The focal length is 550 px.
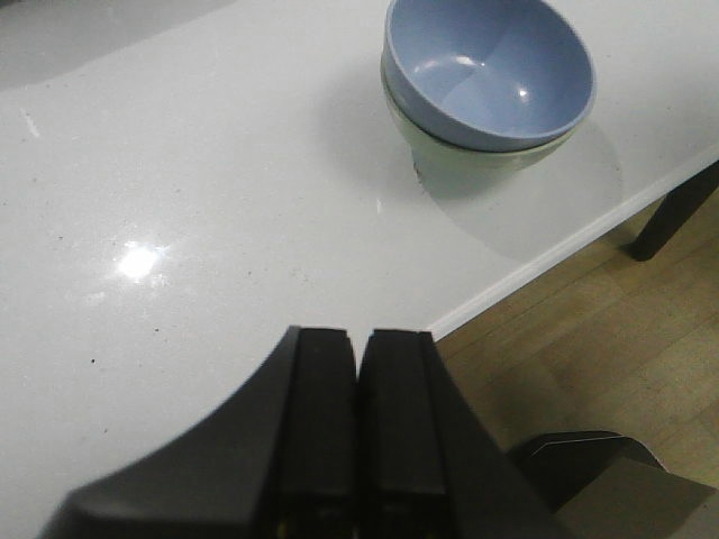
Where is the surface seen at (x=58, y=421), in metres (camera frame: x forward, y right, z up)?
(0.301, -0.163, -0.096)

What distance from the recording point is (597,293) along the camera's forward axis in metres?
1.178

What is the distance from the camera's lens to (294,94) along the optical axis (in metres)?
0.405

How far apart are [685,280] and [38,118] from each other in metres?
1.240

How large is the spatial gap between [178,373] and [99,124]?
193 millimetres

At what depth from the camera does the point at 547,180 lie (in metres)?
0.373

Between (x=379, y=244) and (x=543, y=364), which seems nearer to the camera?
(x=379, y=244)

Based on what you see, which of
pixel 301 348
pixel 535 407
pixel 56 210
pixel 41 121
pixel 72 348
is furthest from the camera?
pixel 535 407

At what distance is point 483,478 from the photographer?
7.3 cm

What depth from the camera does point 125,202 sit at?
14.25 inches

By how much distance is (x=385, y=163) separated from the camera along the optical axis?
378 millimetres

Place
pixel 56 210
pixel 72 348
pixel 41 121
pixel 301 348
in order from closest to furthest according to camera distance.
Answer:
pixel 301 348, pixel 72 348, pixel 56 210, pixel 41 121

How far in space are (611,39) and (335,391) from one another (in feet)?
1.425

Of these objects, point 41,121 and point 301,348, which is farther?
point 41,121

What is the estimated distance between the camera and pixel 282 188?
0.369 meters

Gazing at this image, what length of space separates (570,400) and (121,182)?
970mm

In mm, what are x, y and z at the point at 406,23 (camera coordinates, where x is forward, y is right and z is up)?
(354, 29, 142)

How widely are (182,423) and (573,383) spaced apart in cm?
96.1

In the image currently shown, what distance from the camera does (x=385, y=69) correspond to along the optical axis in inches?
12.91

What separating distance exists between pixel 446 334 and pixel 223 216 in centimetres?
16.1

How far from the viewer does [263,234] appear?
35.3 cm

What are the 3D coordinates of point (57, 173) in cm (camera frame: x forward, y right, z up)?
(37.2, -20.3, 4.8)

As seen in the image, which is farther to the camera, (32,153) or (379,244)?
(32,153)
